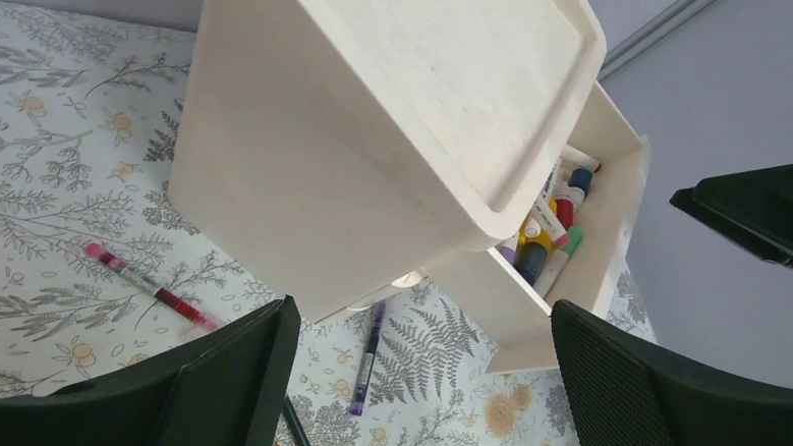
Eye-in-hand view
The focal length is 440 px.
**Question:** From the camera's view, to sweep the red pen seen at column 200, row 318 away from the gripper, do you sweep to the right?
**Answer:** No

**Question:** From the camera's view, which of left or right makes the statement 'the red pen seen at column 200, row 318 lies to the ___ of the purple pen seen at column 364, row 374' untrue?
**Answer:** Right

